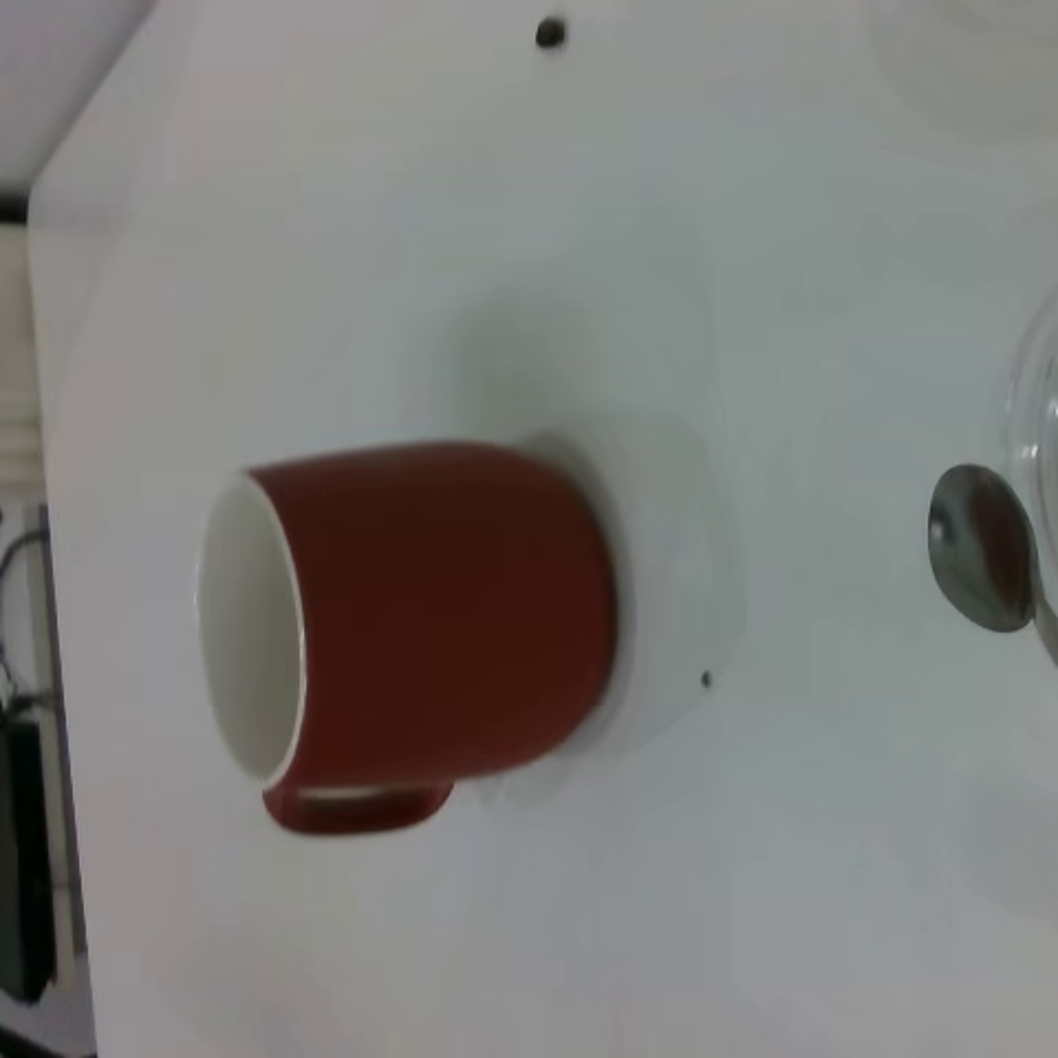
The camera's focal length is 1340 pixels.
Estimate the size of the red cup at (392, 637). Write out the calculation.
True size ≈ 11.1 cm
Edges: (206, 664), (614, 606)
Apparent size = sqrt((614 - 206)^2 + (664 - 606)^2) = 412 px
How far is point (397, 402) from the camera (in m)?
0.452
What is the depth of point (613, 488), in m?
0.355
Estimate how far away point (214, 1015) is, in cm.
64.5
